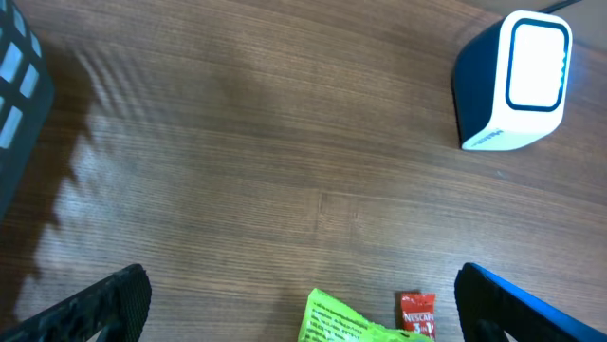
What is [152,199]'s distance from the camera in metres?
0.257

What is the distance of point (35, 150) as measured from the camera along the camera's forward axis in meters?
0.243

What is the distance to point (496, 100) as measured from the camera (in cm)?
29.3

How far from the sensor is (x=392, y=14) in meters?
0.367

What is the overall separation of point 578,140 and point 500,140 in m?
0.171

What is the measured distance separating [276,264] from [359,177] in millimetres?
117

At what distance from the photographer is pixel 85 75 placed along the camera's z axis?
26.5cm

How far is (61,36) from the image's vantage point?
26.7cm

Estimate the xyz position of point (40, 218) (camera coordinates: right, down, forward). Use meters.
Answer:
(-0.203, 0.036, 0.234)

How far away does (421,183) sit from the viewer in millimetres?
326

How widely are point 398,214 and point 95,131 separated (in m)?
0.287

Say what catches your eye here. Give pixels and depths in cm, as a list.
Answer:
- green packet [346,322]: 24.7 cm
- red sachet [416,313]: 28.5 cm

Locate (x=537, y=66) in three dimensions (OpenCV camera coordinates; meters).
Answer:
(0.226, -0.103, 0.297)

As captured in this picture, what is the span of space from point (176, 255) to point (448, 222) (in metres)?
0.267

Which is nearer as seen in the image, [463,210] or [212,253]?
[212,253]

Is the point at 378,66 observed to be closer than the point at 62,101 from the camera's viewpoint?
No

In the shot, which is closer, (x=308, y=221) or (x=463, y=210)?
(x=308, y=221)

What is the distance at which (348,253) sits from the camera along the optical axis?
0.949 ft
